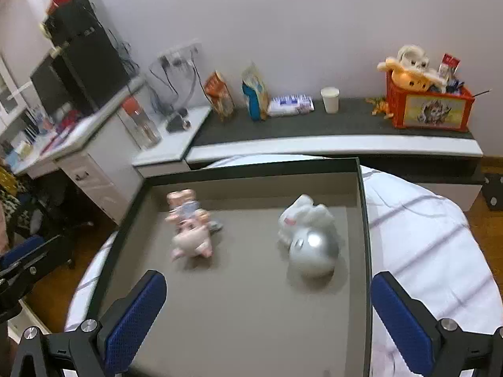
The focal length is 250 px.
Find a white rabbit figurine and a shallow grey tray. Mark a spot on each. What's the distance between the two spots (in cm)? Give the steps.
White rabbit figurine: pixel (301, 214), depth ≈ 22.2 cm
Shallow grey tray: pixel (241, 330), depth ≈ 21.4 cm
Gap in the image plane ≈ 12.6 cm
Depth gap = 22.2 - 21.4 = 0.8 cm
Distance = sqrt(gap in the image plane^2 + depth gap^2) = sqrt(12.6^2 + 0.8^2) = 12.6 cm
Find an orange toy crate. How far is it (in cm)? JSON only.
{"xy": [435, 110], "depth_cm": 68.8}
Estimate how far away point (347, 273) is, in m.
0.223
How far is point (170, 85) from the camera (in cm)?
107.1
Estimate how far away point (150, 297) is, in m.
0.089
